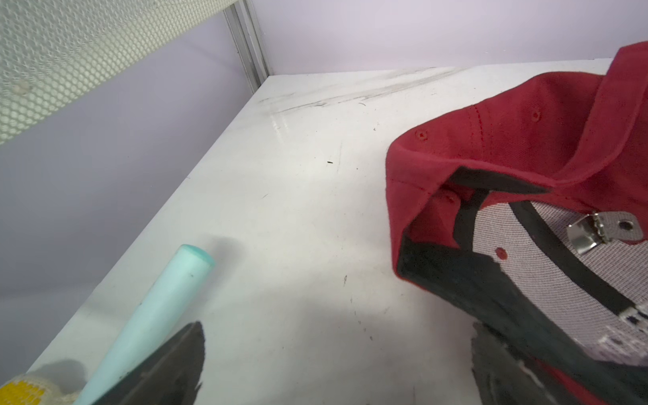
Prompt: For this image, is the camera closer to the spot at pixel (443, 65) or not, when compared with the spot at pixel (560, 343)? (yes/no)
Response: no

Prompt: How far off is the spot at pixel (208, 41) from whoever took this picture? Tell me briefly.
Response: That's 37.0 centimeters.

Prompt: Find the distance between the spot at pixel (319, 334) and the camera. Tell me briefly.
Response: It's about 17.0 centimeters away.

Prompt: How much greater is the camera distance to the spot at pixel (144, 155) than to the spot at pixel (277, 225)? Tell me briefly.
Response: Looks like 6.5 centimeters.

Prompt: I need the actual distance from the spot at pixel (319, 334) to the spot at pixel (208, 41), not the on-screen one. Tell me briefly.
Response: ~38.1 centimeters

Prompt: What depth does the camera see the spot at pixel (404, 94) at? Tell me briefly.
Response: The depth is 32.3 centimeters.

